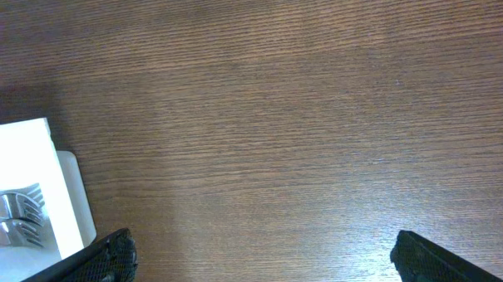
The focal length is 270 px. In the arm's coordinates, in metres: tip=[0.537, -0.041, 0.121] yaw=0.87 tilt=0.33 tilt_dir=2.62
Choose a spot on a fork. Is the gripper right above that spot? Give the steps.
Fork: at (19, 232)
Spot straight below the gripper: (274, 171)
Error right in the image: about -0.220 m
Error up in the image: about -0.056 m
Image right, in the arm's axes = (cos(yaw), sin(yaw)) = (cos(0.87), sin(0.87)) = (0.645, 0.764)
Image up, in the arm's axes = (-sin(yaw), cos(yaw)) = (-0.764, 0.645)
Move = error right * image right + error up * image up = -0.220 * (0.645, 0.764) + (-0.056) * (-0.764, 0.645) = (-0.099, -0.204) m
New position = tip + move = (0.537, -0.041) + (-0.099, -0.204) = (0.438, -0.245) m
Length of the move = sqrt((-0.099)^2 + (-0.204)^2) = 0.227 m
Lined up (within 0.02 m)? 0.227 >= 0.02, so no
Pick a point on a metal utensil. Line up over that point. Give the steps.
Metal utensil: at (19, 207)
Spot straight below the gripper: (274, 171)
Error right in the image: about -0.218 m
Error up in the image: about -0.033 m
Image right, in the arm's axes = (cos(yaw), sin(yaw)) = (cos(0.87), sin(0.87)) = (0.645, 0.764)
Image up, in the arm's axes = (-sin(yaw), cos(yaw)) = (-0.764, 0.645)
Move = error right * image right + error up * image up = -0.218 * (0.645, 0.764) + (-0.033) * (-0.764, 0.645) = (-0.115, -0.188) m
New position = tip + move = (0.537, -0.041) + (-0.115, -0.188) = (0.422, -0.229) m
Length of the move = sqrt((-0.115)^2 + (-0.188)^2) = 0.220 m
Lined up before the move (within 0.02 m)? 0.220 >= 0.02, so no
